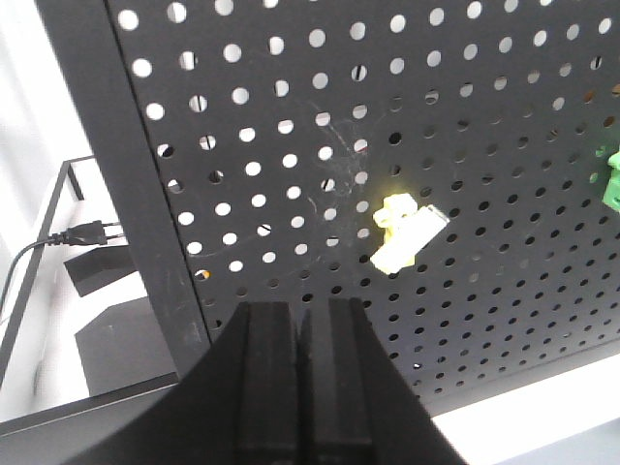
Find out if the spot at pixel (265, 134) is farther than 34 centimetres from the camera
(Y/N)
N
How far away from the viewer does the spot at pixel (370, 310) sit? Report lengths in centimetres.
I'd say 26.1 centimetres.
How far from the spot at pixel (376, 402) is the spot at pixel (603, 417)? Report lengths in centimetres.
Roughly 34.7 centimetres.
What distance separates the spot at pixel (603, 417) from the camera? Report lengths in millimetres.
That's 337 millimetres.
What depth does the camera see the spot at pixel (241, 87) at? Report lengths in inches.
Somewhere near 7.2 inches.
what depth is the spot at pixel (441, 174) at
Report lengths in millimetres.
The depth is 225 millimetres.
